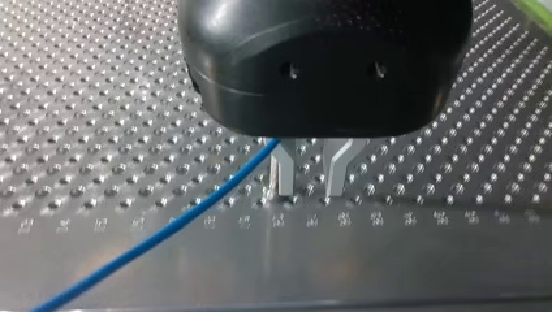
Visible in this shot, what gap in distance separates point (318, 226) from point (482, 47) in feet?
1.043

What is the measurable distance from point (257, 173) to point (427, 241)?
11.2 cm

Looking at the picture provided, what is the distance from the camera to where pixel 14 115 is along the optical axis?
0.290 meters

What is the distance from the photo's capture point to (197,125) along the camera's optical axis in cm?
29.5

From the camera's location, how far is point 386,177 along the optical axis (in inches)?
10.47

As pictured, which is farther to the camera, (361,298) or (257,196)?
(257,196)

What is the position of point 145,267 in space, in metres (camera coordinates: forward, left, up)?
(0.205, 0.070, -0.051)

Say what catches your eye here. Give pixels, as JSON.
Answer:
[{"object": "blue cable", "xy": [176, 225]}]

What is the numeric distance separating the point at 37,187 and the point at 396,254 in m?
0.215

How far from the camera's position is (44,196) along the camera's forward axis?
23.5 cm

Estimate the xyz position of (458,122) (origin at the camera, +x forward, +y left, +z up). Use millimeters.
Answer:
(319, -143, 37)

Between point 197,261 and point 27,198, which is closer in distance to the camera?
point 197,261

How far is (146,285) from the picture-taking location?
0.197m

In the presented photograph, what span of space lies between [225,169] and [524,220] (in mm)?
190

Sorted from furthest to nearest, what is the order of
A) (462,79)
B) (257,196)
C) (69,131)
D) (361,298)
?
(462,79) → (69,131) → (257,196) → (361,298)

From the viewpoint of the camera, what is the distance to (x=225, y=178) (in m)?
0.254

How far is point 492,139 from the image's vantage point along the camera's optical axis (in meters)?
0.306

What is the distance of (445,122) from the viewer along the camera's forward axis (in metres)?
0.317
